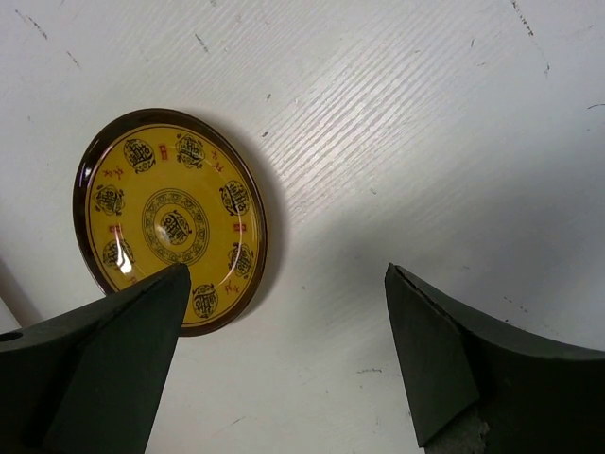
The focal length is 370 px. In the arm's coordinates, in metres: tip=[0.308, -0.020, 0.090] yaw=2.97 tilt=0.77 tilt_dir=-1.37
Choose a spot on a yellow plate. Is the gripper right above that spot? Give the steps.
Yellow plate: pixel (166, 193)
Spot straight below the gripper: (335, 237)
Gap right in the image ≈ -0.118 m
Gap up in the image ≈ 0.023 m
Image right, in the arm's axes = (cos(yaw), sin(yaw)) = (cos(2.97), sin(2.97)) = (-0.985, 0.171)
Image up, in the arm's axes = (-sin(yaw), cos(yaw)) = (-0.171, -0.985)
Move = gap right × image right + gap up × image up = -0.118 × (-0.985, 0.171) + 0.023 × (-0.171, -0.985) = (0.112, -0.043) m
Goal = tip + move = (0.308, -0.020) + (0.112, -0.043) = (0.420, -0.063) m
Length of the move = √(0.112² + (-0.043)²) = 0.120 m
Lined up (within 0.02 m)? 0.120 ≥ 0.02, so no
